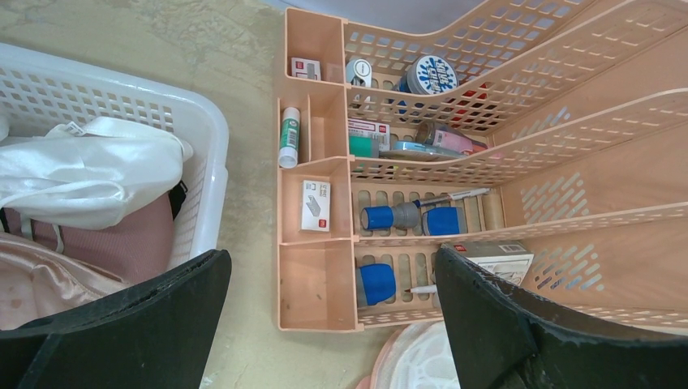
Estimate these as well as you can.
1. I'm aiming for the white basket @ (58, 91): left or right from here?
left
2. How much approach distance remains between the fingertips and the white basket @ (58, 91)?
around 16.8 centimetres
